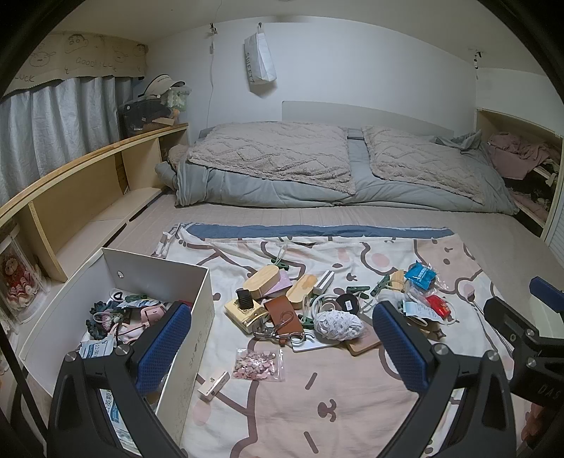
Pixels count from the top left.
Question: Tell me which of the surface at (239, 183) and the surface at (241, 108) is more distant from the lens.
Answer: surface at (241, 108)

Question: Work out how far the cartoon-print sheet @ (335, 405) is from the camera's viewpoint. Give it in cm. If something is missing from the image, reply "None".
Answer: 24.0

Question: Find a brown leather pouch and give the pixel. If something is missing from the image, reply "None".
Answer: (278, 311)

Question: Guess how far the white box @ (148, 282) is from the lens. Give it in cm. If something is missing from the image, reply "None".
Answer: 38.3

